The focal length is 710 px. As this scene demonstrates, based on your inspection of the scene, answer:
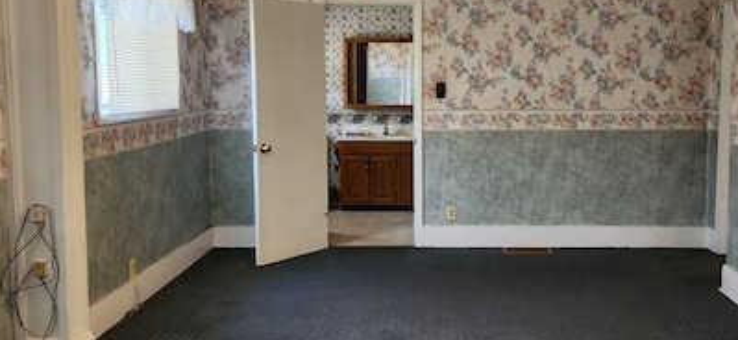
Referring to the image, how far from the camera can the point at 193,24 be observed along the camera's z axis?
16.9 feet

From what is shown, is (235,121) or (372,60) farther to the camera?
(372,60)

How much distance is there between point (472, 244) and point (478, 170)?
61 cm

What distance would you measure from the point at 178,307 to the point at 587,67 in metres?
3.46

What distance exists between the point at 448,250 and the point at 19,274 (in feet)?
10.8

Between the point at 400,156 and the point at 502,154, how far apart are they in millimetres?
1772

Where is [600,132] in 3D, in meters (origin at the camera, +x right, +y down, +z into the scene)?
(1.86, -0.30, 5.51)

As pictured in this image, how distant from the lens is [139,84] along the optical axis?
448cm

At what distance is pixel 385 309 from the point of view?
4235mm

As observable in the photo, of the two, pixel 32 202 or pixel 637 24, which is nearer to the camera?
pixel 32 202

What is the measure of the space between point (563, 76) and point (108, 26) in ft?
10.8

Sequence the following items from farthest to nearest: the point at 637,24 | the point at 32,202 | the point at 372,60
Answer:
the point at 372,60 > the point at 637,24 > the point at 32,202

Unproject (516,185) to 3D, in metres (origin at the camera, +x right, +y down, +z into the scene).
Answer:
(1.20, 0.13, 5.63)

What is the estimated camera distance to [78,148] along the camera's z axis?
3106 millimetres

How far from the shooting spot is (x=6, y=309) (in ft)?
10.1

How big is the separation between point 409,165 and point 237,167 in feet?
6.62

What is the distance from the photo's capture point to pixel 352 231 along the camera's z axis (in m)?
6.41

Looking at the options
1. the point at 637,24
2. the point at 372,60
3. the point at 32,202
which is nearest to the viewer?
the point at 32,202

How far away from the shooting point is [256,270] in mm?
5166

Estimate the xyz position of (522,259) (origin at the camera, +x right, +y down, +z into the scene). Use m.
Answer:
(1.17, 0.68, 5.31)

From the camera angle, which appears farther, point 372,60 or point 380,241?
point 372,60

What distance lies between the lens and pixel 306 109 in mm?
5461

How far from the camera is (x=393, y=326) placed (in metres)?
3.94
